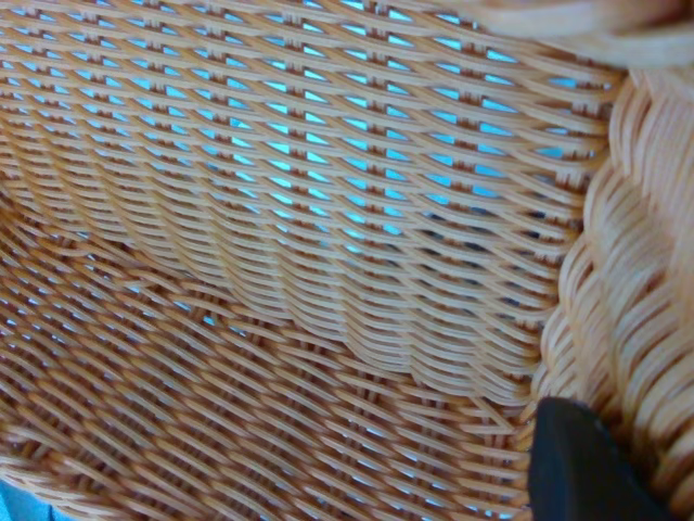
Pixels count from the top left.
Find the real distance, not the image one, between the spot at (547, 410) and the spot at (684, 466).
a) 5.8 cm
b) 2.6 cm
b
how far away is the spot at (684, 466) from the camera in this shot
a) 5.4 cm
b) 9.4 cm
b
What is the distance between the camera and the spot at (583, 445)?
a) 10.3 cm
b) 5.0 cm
a
depth of the spot at (547, 410)
a) 25.2 cm
b) 11.7 cm
b
How far off is the spot at (588, 465) from whoever took this picture?
a) 9.8 cm
b) 4.8 cm
a
Along the viewing direction, how far away is the spot at (688, 498)?
a) 9.3 cm
b) 5.2 cm
a
